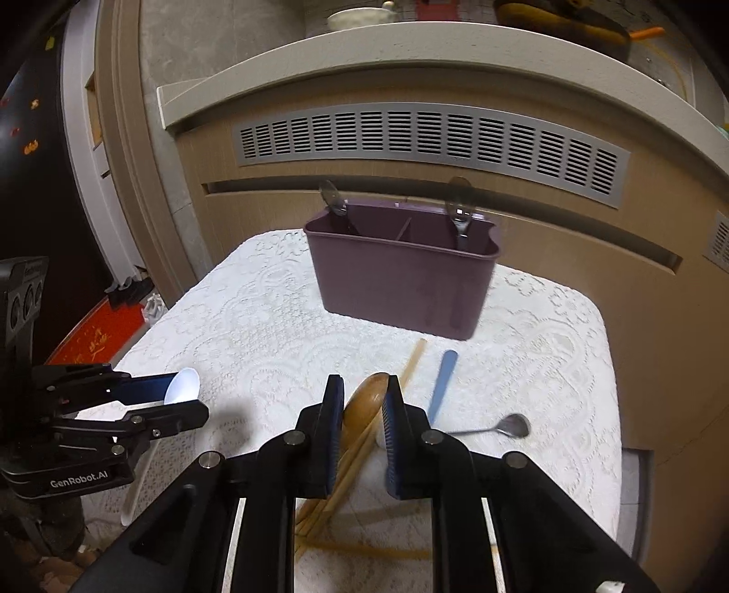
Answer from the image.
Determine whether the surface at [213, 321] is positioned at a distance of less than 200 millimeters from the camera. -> no
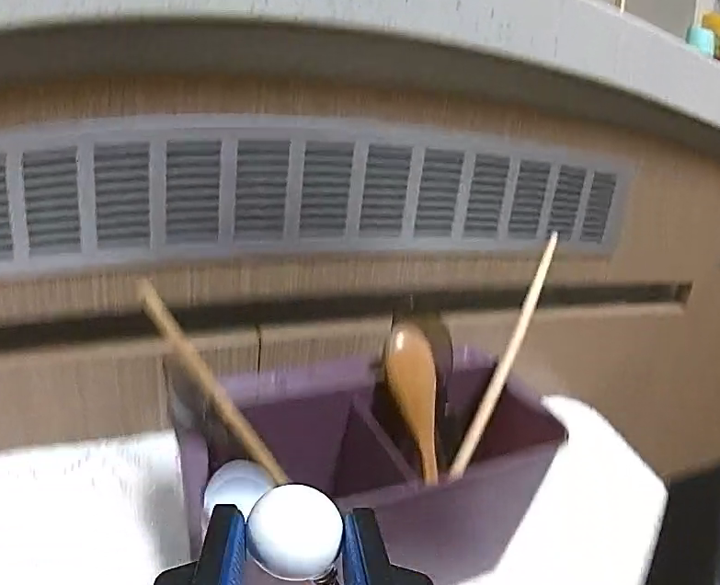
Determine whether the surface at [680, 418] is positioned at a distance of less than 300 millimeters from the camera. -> no
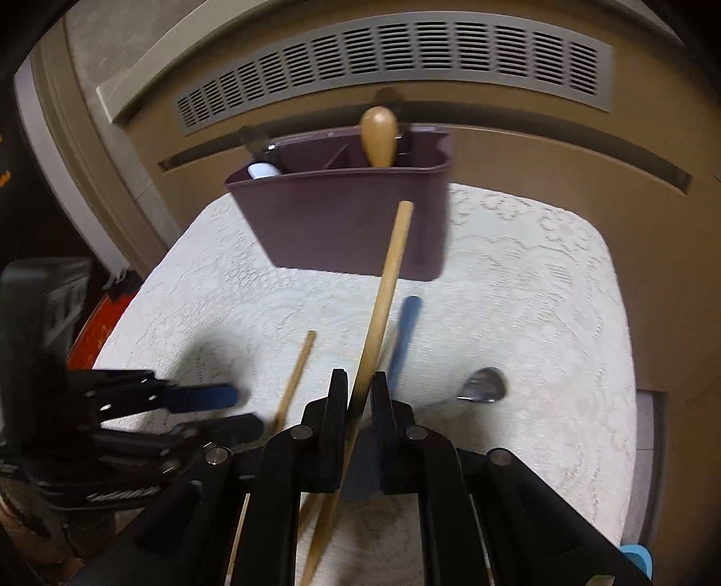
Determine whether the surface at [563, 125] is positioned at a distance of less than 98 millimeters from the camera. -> no
